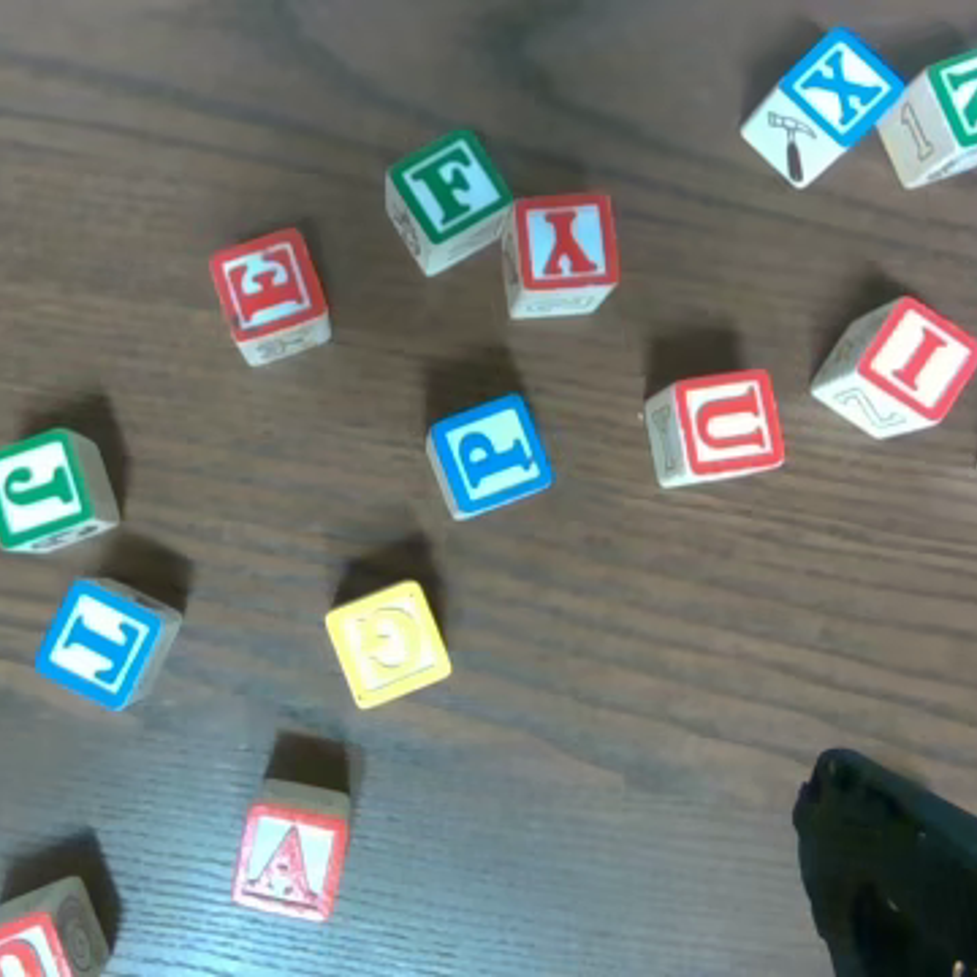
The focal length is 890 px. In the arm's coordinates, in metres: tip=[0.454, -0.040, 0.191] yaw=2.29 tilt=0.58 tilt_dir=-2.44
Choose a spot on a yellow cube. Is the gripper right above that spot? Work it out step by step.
Yellow cube: at (381, 625)
Where the gripper would land: (355, 672)
Error right in the picture ≈ 0.008 m
Error up in the picture ≈ 0.013 m
Picture right, in the arm's axes = (cos(yaw), sin(yaw)) = (cos(2.29), sin(2.29)) = (-0.659, 0.752)
Picture up, in the arm's axes = (-sin(yaw), cos(yaw)) = (-0.752, -0.659)
Move = error right * picture right + error up * picture up = 0.008 * (-0.659, 0.752) + 0.013 * (-0.752, -0.659) = (-0.015, -0.003) m
Goal = tip + move = (0.454, -0.040) + (-0.015, -0.003) = (0.439, -0.043) m
Distance to move = sqrt((-0.015)^2 + (-0.003)^2) = 0.015 m
Lined up (within 0.02 m)? 0.015 < 0.02, so yes
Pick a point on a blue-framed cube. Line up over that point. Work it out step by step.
Blue-framed cube: at (484, 443)
Where the gripper would land: (355, 672)
Error right in the picture ≈ 0.038 m
Error up in the picture ≈ 0.068 m
Picture right, in the arm's axes = (cos(yaw), sin(yaw)) = (cos(2.29), sin(2.29)) = (-0.659, 0.752)
Picture up, in the arm's axes = (-sin(yaw), cos(yaw)) = (-0.752, -0.659)
Move = error right * picture right + error up * picture up = 0.038 * (-0.659, 0.752) + 0.068 * (-0.752, -0.659) = (-0.076, -0.016) m
Goal = tip + move = (0.454, -0.040) + (-0.076, -0.016) = (0.378, -0.056) m
Distance to move = sqrt((-0.076)^2 + (-0.016)^2) = 0.078 m
Lined up before the move (within 0.02 m)? 0.078 >= 0.02, so no
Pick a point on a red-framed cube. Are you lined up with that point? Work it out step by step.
Red-framed cube: at (261, 270)
Where the gripper would land: (355, 672)
Error right in the picture ≈ -0.029 m
Error up in the picture ≈ 0.121 m
Picture right, in the arm's axes = (cos(yaw), sin(yaw)) = (cos(2.29), sin(2.29)) = (-0.659, 0.752)
Picture up, in the arm's axes = (-sin(yaw), cos(yaw)) = (-0.752, -0.659)
Move = error right * picture right + error up * picture up = -0.029 * (-0.659, 0.752) + 0.121 * (-0.752, -0.659) = (-0.072, -0.102) m
Goal = tip + move = (0.454, -0.040) + (-0.072, -0.102) = (0.382, -0.142) m
Distance to move = sqrt((-0.072)^2 + (-0.102)^2) = 0.125 m
Lined up (within 0.02 m)? 0.125 >= 0.02, so no
